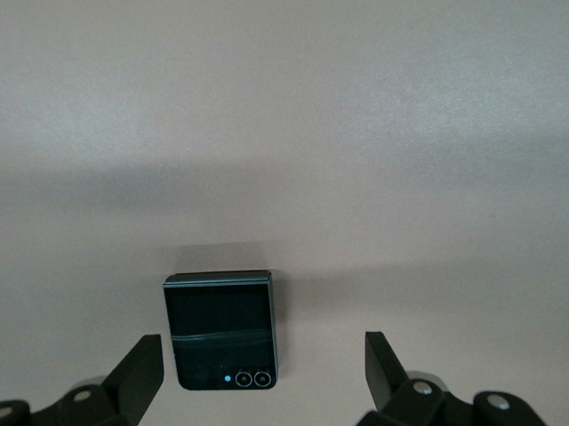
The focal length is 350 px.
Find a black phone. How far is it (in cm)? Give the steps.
Location: (220, 311)
Edge pixels: (217, 273), (225, 389)
Span in the image = √((225 - 217)² + (389 - 273)²) = 116 px
Real span ≈ 8.2 cm
Depth = focal length · real span / span in the image = 350 · 8.2 / 116 = 24.7 cm
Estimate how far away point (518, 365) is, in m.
0.238
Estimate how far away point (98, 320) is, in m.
0.250
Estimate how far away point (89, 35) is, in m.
0.213
